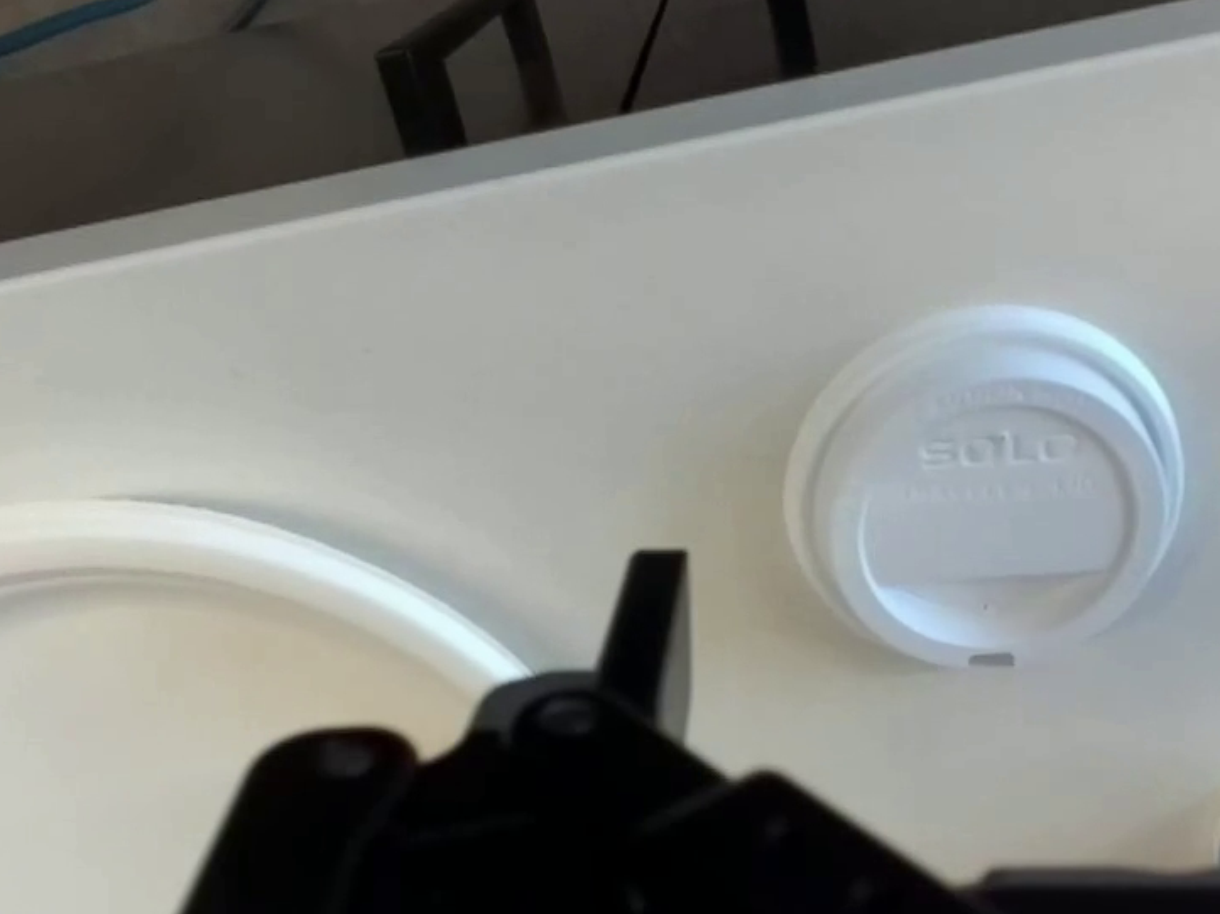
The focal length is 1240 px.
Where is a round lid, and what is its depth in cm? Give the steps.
Position in the image: (985, 472)
Edge pixels: (786, 485), (1183, 485)
Span in pixels = 1183 - 786 = 397 px
Physical span ≈ 9.3 cm
Depth = focal length * physical span / span in pixels = 1240 * 9.3 / 397 = 29.0 cm
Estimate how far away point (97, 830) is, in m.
0.323
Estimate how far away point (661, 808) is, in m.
0.096
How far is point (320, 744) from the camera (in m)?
0.106
